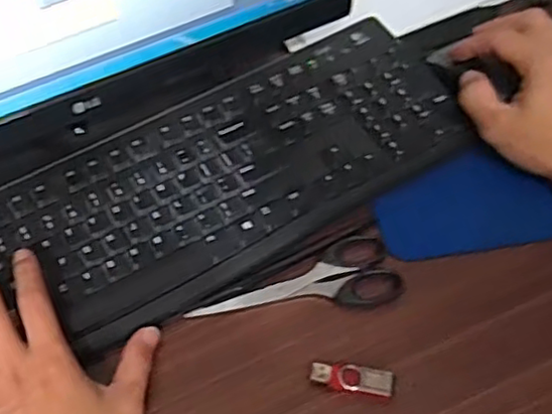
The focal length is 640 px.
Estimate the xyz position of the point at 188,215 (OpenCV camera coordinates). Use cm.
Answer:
(-6.6, 0.7, 47.5)

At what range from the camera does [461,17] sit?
0.67 metres

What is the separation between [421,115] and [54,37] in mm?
289

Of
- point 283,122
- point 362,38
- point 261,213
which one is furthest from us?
point 362,38

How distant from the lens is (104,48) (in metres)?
0.46

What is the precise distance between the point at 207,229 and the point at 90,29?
158mm

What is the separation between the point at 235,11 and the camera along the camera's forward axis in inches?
18.73

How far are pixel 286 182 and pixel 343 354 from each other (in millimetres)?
140

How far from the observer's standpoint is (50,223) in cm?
45.7

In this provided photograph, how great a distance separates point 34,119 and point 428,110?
0.32 m

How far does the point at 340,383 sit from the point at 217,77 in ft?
0.94

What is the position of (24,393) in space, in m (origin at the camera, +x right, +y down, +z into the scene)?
(-0.150, 0.111, 0.353)

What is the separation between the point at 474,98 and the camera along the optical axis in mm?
537

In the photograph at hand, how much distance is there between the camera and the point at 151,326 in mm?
426

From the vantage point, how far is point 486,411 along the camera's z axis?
41.3 cm

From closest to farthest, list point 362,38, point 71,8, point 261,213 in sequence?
1. point 71,8
2. point 261,213
3. point 362,38

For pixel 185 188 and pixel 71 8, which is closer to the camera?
pixel 71 8

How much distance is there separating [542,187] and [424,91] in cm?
12.1

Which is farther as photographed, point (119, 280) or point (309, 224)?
point (309, 224)

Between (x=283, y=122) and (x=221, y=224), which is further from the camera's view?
(x=283, y=122)

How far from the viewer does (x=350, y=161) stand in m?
0.52

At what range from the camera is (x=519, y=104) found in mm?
519

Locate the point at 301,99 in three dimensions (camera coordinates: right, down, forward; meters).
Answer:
(0.017, -0.084, 0.546)
